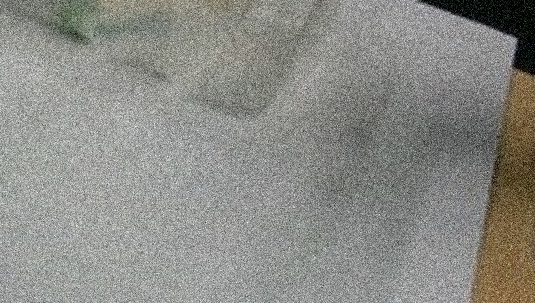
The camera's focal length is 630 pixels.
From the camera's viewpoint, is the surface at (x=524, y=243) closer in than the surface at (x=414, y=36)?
yep
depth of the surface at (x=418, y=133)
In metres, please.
~0.372 m
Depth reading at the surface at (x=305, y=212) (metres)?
~0.285 m
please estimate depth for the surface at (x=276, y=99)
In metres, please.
~0.355 m
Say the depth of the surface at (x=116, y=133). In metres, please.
~0.289 m
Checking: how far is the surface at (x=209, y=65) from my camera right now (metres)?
~0.315 m
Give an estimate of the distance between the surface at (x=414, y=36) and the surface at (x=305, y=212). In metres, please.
~0.254 m
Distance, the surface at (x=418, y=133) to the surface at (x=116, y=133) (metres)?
~0.176 m
